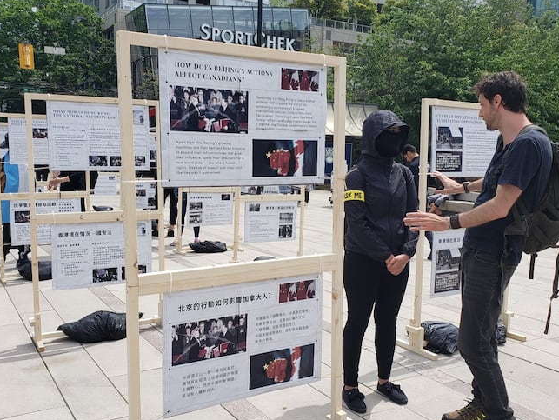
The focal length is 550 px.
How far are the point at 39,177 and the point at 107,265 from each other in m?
11.3

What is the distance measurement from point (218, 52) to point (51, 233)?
286 centimetres

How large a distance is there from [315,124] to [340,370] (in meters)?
1.35

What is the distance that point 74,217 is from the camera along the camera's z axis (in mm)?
4713

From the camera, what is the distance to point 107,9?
64228mm

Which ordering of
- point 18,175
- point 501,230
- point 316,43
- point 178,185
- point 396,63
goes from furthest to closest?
point 316,43 > point 396,63 > point 18,175 > point 501,230 > point 178,185

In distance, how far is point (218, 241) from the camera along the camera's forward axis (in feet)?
34.7

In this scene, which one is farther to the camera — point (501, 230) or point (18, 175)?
point (18, 175)

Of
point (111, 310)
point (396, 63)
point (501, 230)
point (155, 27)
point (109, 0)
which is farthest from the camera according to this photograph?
point (109, 0)

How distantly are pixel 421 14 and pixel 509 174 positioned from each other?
991 inches

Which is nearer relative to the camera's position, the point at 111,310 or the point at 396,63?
the point at 111,310

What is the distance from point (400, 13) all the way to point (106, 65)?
1268 inches

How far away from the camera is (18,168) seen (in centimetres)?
787

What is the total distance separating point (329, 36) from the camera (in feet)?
194

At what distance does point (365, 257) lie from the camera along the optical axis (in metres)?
3.51

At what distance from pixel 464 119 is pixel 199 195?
4699 millimetres

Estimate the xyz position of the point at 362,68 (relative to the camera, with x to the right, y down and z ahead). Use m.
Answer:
(4.38, -7.51, 29.41)

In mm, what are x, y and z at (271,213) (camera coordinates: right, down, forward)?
(-117, 54, 8291)

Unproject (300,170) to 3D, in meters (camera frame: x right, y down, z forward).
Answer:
(0.11, -0.21, 2.85)

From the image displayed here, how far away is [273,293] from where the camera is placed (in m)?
2.73

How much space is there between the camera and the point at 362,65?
98.2 feet

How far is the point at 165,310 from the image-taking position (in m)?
2.39
